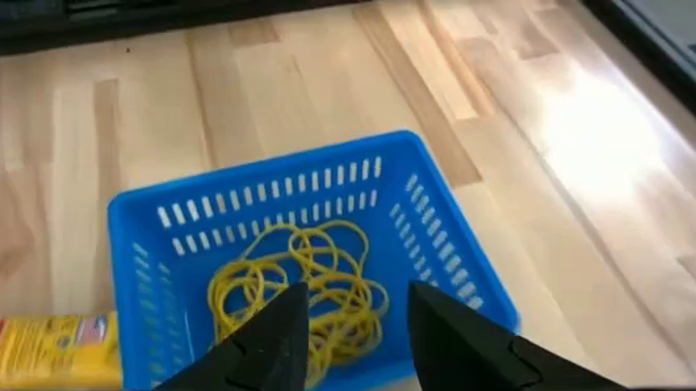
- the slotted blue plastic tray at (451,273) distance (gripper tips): 10.6 cm
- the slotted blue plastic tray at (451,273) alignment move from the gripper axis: right by 4.8 cm, down by 3.4 cm
